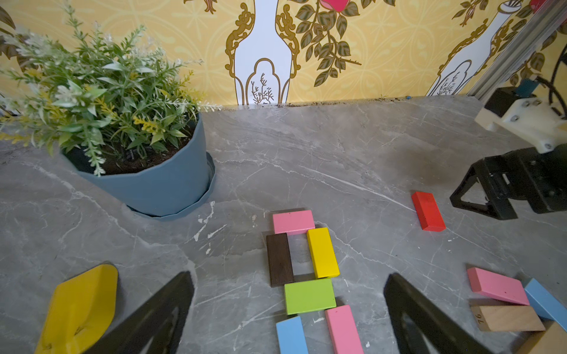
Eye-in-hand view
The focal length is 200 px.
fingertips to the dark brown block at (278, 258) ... 17.4 cm
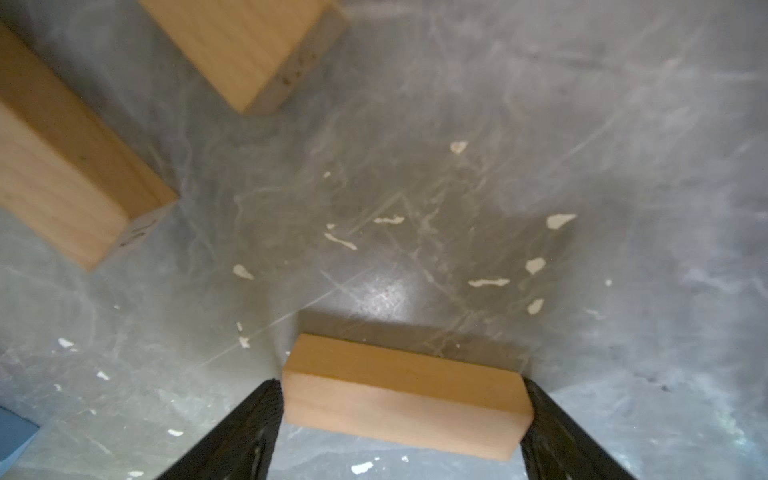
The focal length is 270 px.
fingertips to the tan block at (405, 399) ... 2.0 cm
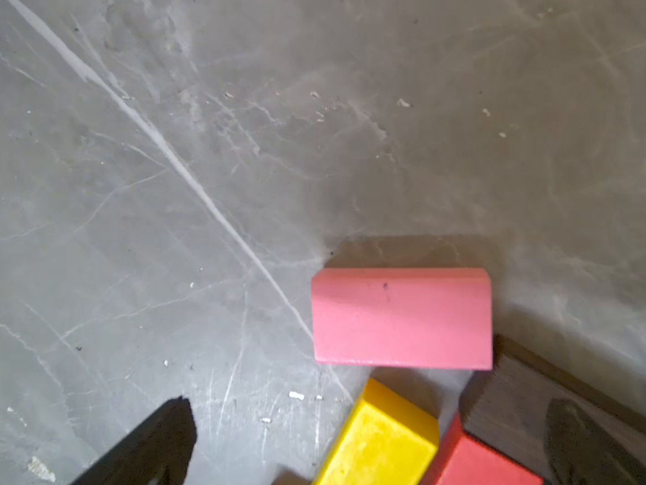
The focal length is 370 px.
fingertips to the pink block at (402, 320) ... 3.9 cm
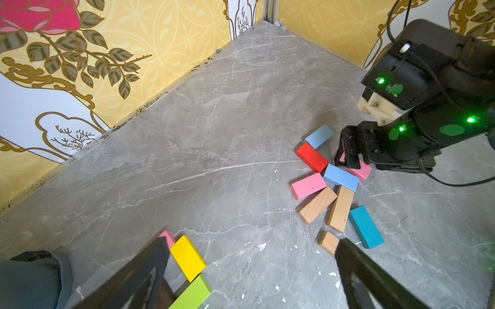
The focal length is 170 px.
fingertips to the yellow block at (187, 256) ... 24.0 cm
